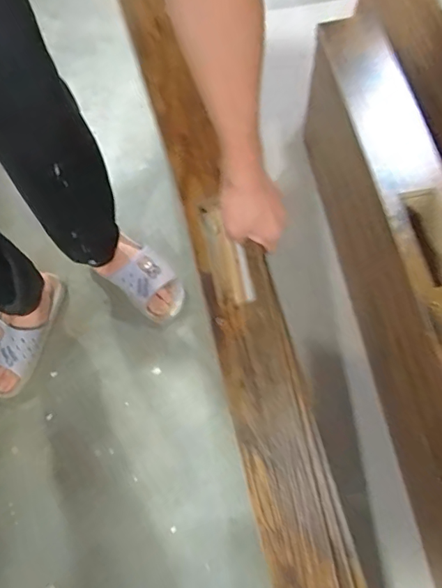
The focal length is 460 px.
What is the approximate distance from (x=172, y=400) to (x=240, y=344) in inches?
13.67

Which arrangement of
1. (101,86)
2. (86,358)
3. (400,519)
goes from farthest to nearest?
(101,86)
(86,358)
(400,519)

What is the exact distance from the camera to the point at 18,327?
2.785 ft

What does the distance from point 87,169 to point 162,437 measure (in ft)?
1.560

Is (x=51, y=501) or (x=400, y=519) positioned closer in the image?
(x=400, y=519)

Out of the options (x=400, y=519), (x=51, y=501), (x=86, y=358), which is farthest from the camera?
(x=86, y=358)

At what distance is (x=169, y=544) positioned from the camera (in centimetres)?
76.0

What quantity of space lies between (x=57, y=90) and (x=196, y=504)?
66.6 cm

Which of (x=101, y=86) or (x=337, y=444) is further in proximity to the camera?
(x=101, y=86)

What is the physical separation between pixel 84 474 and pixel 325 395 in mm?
446

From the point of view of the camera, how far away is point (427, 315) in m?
0.495

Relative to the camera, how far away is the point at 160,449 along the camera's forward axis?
0.815m

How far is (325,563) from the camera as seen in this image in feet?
1.766

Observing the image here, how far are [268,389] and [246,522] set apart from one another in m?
0.358

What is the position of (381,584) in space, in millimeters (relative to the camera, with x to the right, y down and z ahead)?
(213, 387, 596)

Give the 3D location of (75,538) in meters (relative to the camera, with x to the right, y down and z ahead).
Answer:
(-0.246, 0.414, 0.767)

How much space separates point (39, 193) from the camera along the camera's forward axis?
629 millimetres

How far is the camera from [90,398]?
85.4cm

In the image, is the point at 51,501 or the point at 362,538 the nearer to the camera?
the point at 362,538

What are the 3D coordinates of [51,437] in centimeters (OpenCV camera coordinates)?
(-31.0, 26.3, 83.0)

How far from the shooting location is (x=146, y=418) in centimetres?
83.3

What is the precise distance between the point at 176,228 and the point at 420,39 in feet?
1.781

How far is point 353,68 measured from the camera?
2.080ft
